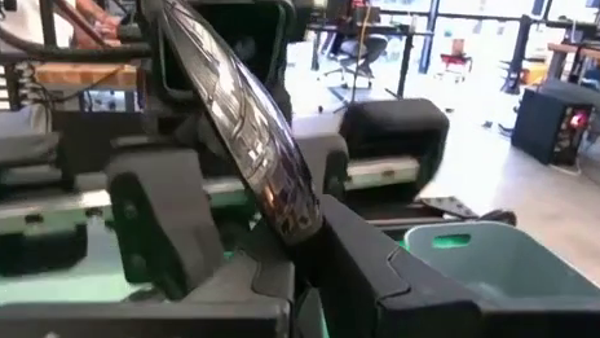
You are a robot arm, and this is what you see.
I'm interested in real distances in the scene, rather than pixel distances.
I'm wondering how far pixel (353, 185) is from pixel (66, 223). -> approx 0.4 feet
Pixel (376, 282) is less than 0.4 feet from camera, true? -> yes
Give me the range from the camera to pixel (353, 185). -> Depth: 0.6 feet.
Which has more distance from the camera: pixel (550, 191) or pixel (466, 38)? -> Pixel (466, 38).
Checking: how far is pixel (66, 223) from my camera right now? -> Pixel (66, 223) sits about 0.5 feet away.
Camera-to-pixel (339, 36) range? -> Maybe 12.8 feet.
